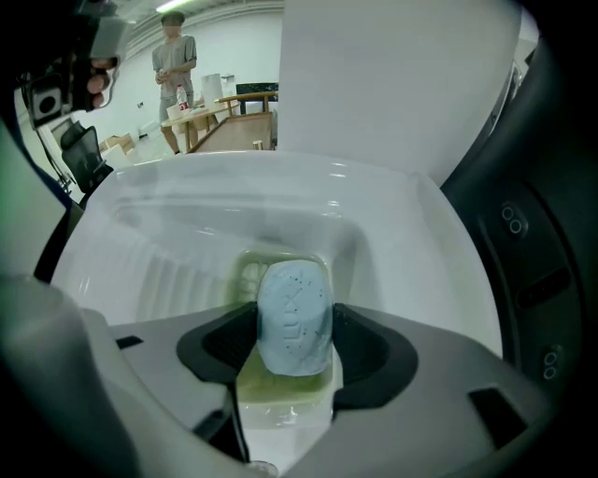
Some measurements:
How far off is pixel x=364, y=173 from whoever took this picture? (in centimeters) The depth is 14.5cm.
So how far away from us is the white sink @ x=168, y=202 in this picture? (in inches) It's about 4.8in away.
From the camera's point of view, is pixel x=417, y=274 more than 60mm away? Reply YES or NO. YES
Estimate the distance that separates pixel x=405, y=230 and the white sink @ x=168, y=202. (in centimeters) That's roughly 24.6cm.
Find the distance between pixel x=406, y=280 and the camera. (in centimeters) Roughly 9.4cm from the viewpoint.
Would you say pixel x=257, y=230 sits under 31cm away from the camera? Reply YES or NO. YES
